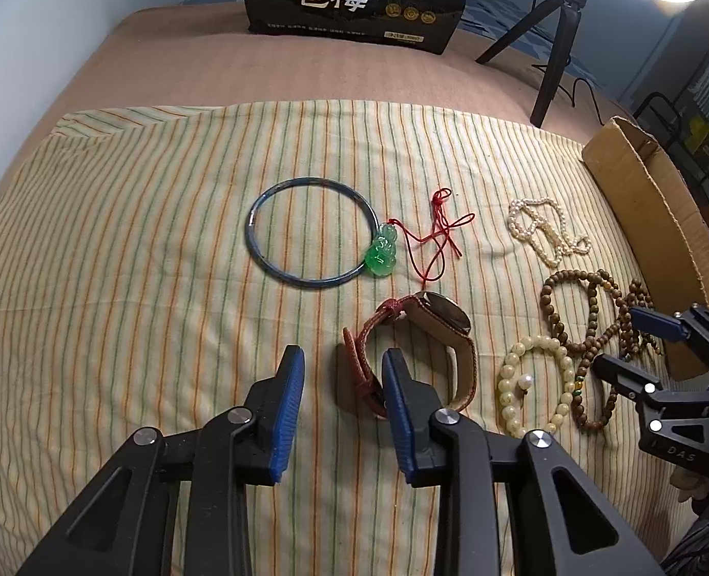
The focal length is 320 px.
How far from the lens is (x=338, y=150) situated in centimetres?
19.0

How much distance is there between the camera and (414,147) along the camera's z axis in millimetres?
203

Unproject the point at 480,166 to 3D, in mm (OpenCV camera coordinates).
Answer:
(94, -88, 209)

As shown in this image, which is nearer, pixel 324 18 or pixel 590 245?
pixel 590 245

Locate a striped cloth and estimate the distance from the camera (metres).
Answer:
(134, 271), 0.137 metres

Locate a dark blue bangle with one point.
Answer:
(311,232)

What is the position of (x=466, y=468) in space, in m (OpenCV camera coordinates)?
(0.025, 0.040, 0.059)

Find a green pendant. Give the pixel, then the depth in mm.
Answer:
[380,253], 160 mm

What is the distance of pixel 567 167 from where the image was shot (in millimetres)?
239

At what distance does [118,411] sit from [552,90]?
17.67 inches

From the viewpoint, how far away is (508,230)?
7.55 inches

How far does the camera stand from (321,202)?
0.173m

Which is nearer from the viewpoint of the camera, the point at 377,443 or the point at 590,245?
the point at 377,443

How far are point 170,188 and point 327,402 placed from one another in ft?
0.488

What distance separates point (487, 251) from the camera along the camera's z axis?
0.588 ft

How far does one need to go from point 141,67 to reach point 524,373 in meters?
0.415

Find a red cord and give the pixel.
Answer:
(434, 238)

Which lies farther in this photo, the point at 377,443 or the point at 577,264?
the point at 577,264

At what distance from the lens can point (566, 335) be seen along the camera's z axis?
0.524 feet

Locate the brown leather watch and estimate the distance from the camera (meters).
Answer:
(442, 312), 0.139 meters

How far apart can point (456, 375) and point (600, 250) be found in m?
0.180

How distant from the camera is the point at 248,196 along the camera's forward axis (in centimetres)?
16.6
